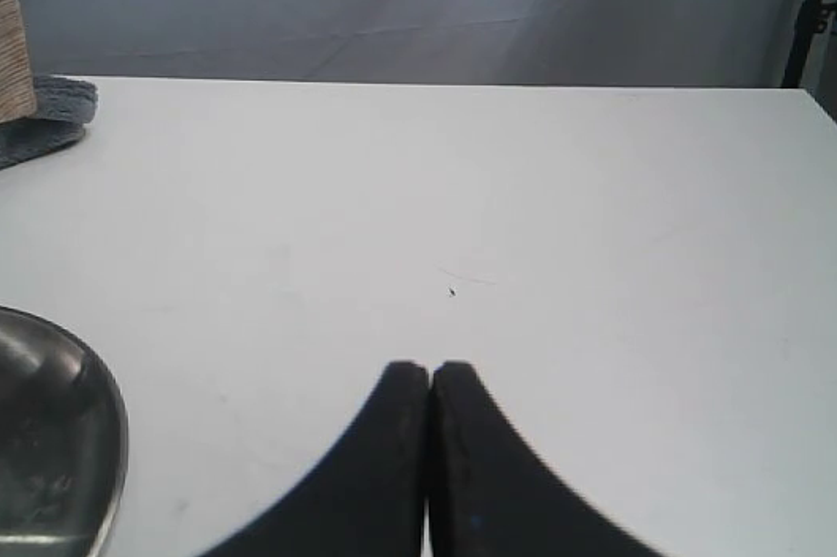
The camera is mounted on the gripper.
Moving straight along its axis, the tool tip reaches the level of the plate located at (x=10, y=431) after 7 inches.
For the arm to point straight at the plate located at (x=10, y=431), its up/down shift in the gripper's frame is 5 inches down.
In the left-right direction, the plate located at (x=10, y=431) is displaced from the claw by 7 inches to the left.
